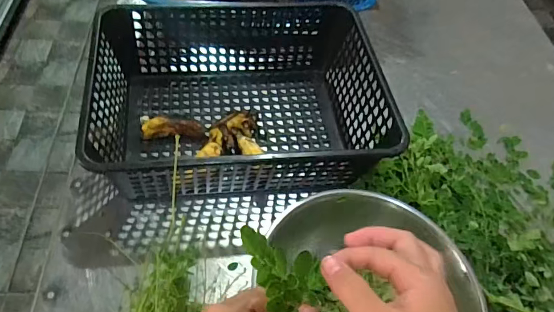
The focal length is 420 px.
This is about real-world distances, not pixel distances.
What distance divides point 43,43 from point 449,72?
6.102 feet

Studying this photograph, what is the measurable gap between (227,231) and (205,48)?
11.38 inches

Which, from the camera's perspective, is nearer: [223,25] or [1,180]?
[223,25]

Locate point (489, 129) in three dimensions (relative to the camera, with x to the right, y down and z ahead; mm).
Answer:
(323, -42, 675)

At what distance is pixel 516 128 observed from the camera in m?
0.676

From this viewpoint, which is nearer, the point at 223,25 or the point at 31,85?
the point at 223,25

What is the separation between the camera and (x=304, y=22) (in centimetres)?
66.1

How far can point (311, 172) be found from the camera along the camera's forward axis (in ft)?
1.812

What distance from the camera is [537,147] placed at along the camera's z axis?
657mm

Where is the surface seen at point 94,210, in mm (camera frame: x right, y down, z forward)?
(-224, 67, 505)

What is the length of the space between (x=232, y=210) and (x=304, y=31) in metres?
0.312

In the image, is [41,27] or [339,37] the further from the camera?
[41,27]

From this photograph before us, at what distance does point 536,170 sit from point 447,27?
0.316 m

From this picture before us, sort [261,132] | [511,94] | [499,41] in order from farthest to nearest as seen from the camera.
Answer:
[499,41]
[511,94]
[261,132]

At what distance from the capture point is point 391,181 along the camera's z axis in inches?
22.20

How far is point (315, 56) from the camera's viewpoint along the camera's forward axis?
2.221ft

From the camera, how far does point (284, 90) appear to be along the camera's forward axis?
0.665 m

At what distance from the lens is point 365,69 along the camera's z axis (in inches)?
22.14

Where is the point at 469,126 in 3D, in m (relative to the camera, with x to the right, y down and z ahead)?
(0.293, -0.045, 0.672)

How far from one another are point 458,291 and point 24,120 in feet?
5.530

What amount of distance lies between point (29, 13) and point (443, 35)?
194.7 centimetres

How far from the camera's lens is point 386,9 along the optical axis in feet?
2.704

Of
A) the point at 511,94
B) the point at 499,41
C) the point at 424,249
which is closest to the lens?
the point at 424,249
